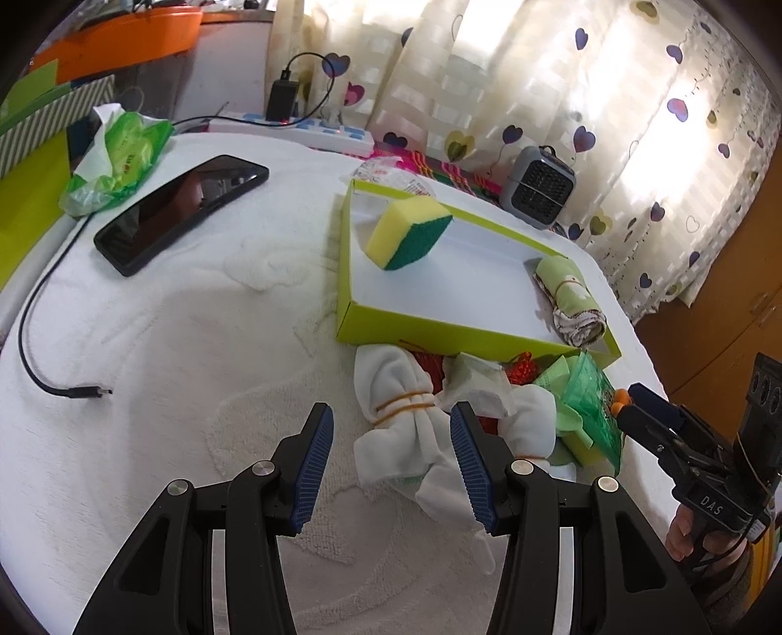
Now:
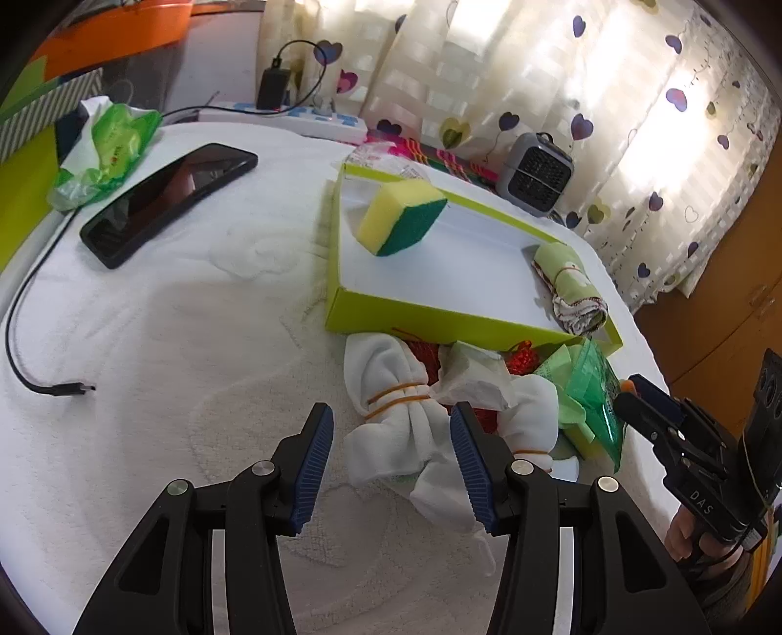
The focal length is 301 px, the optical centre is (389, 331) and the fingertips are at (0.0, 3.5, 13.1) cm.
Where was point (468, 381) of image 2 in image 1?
[471, 390]
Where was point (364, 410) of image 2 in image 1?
[372, 417]
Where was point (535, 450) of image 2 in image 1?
[534, 456]
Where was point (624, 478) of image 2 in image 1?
[623, 481]
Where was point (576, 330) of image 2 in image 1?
[576, 341]
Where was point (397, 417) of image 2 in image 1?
[404, 423]
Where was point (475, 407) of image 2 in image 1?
[477, 414]
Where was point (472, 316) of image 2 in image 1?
[475, 329]
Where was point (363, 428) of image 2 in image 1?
[371, 434]
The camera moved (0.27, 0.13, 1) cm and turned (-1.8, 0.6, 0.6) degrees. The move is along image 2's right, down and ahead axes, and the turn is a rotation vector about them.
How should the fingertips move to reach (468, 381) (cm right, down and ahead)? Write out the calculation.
Same point in image 1: (471, 390)
Lens distortion: small
Corrected for the turn = (471, 390) rotated by (1.8, -0.6, -0.6) degrees = (468, 379)
Shift in y = 379 - 381 = -2 px, too small to triangulate
Depth ~ 15.0 cm
Right of the camera ~ 4.1 cm
Down from the camera ~ 2.6 cm
Offset = (right, down, depth) - fingertips = (4.1, 2.6, 15.0) - (0.0, 3.5, 13.1) = (4.1, -0.9, 1.9) cm
Between the fingers? no
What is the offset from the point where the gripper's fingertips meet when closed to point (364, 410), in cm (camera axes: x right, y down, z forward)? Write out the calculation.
Same point in image 1: (372, 417)
Lens distortion: small
Corrected for the turn = (372, 417) rotated by (1.8, -0.6, -0.6) degrees = (370, 407)
Shift in x = 370 - 364 = 6 px, too small to triangulate
Depth ~ 13.8 cm
Right of the camera = (x - centre x) * depth / focal length = (364 - 389) * 13.8 / 301 = -1.1 cm
Down from the camera = (y - centre y) * depth / focal length = (410 - 331) * 13.8 / 301 = 3.6 cm
Offset = (right, down, depth) - fingertips = (-1.1, 3.6, 13.8) - (0.0, 3.5, 13.1) = (-1.1, 0.1, 0.7) cm
Between the fingers? maybe
